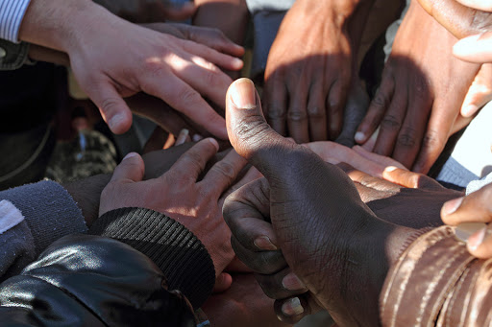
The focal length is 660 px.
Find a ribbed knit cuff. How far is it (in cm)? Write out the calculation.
Position in the image: (163, 248)
Opposite edges: (110, 211), (213, 284)
Size in pixels = sqrt((213 - 110)^2 + (284 - 211)^2) = 126 px
Real size: about 8.5 cm
Depth = focal length * real size / size in pixels = 660 * 8.5 / 126 = 44.5 cm
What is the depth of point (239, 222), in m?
0.406
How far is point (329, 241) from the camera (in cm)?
36.6
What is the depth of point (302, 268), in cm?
37.6
